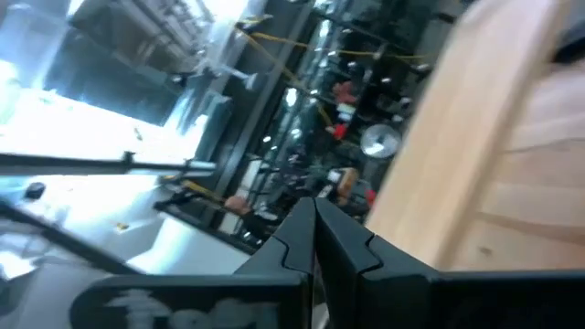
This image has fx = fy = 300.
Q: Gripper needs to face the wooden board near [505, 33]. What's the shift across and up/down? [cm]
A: Roughly 18.8 centimeters right and 7.4 centimeters up.
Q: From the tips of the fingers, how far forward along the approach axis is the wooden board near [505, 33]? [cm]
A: 20.4 centimeters along the approach axis.
